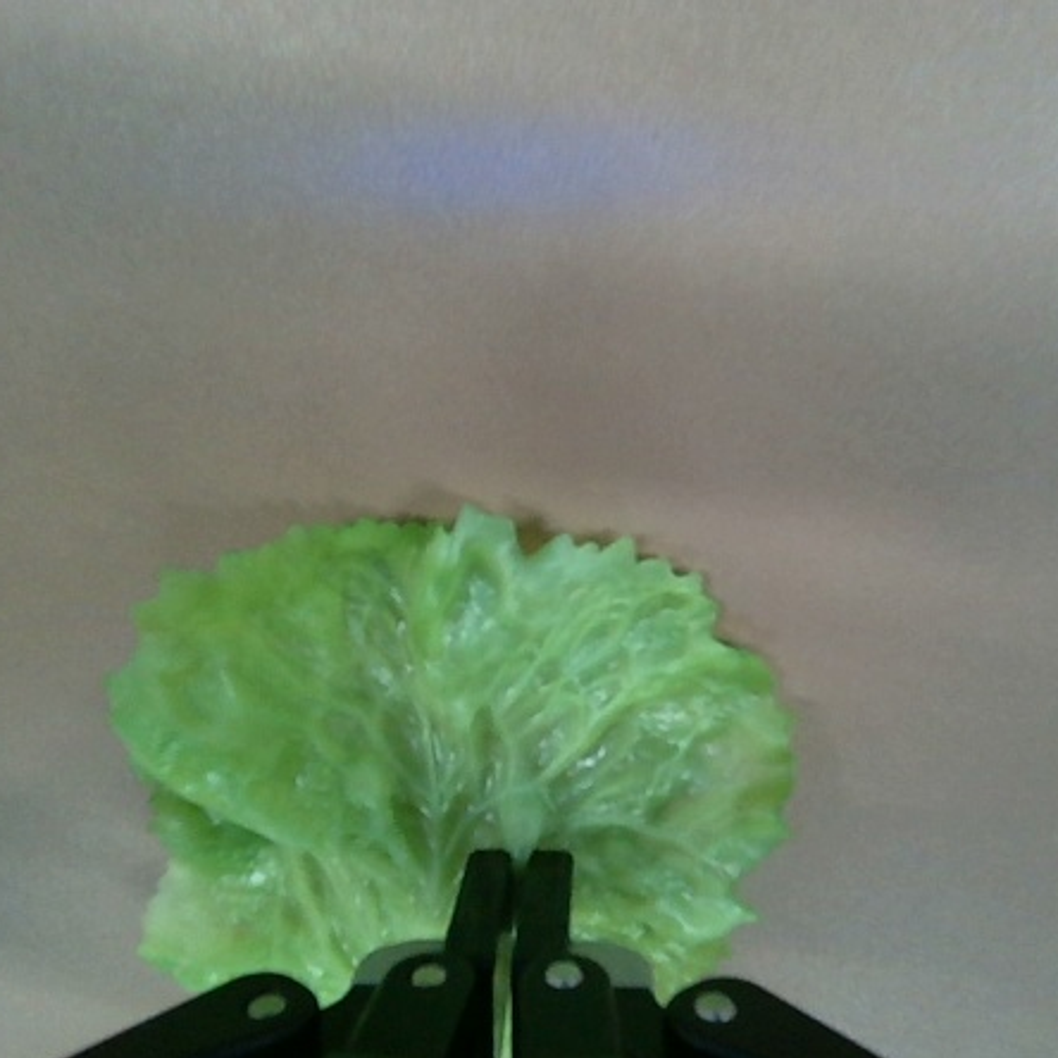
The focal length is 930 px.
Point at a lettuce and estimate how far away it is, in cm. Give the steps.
Location: (370, 701)
Endpoints: (131, 759), (791, 746)
Size in pixels = √((791 − 131)² + (759 − 746)²) = 660 px
Actual size ≈ 11.2 cm
Depth = focal length × actual size ÷ size in pixels = 930 × 11.2 ÷ 660 = 15.8 cm
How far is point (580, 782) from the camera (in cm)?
14.9
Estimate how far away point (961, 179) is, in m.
0.119
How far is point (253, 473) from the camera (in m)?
0.145
